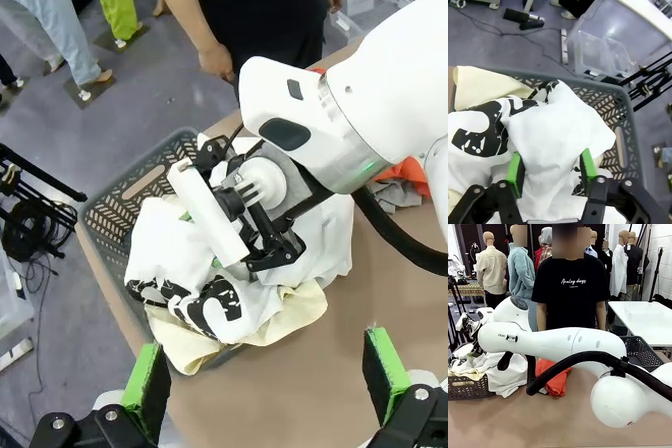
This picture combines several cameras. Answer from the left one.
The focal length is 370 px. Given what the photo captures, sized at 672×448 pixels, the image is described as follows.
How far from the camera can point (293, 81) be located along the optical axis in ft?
0.788

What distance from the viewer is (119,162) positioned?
6.062ft

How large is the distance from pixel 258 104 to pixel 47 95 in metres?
2.537

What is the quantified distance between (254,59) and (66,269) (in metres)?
1.681

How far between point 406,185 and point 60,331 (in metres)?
1.596

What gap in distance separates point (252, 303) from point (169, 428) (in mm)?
1214

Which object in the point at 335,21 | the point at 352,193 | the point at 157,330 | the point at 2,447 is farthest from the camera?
the point at 335,21

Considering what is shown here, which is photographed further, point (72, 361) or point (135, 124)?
point (135, 124)

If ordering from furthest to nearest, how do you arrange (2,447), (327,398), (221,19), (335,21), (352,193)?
(335,21) → (2,447) → (221,19) → (327,398) → (352,193)

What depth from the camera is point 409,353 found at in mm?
470

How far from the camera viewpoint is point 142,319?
1.518ft

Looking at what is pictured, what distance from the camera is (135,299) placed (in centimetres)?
47.7

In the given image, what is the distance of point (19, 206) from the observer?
1.884 m

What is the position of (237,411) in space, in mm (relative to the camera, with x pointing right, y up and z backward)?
(17, -277, -500)

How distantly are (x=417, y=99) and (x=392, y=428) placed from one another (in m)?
0.193

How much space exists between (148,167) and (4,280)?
5.357 ft

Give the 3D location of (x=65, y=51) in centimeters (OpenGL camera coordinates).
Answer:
(-88.7, 95.1, -176.2)

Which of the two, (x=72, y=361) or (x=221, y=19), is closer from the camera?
(x=221, y=19)

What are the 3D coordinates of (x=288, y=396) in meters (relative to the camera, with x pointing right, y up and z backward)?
(0.091, -0.251, -0.490)

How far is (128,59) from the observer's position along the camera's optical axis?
7.137ft

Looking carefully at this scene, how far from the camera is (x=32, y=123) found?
218.3cm

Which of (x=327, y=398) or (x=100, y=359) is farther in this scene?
(x=100, y=359)

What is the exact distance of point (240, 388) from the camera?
512 millimetres
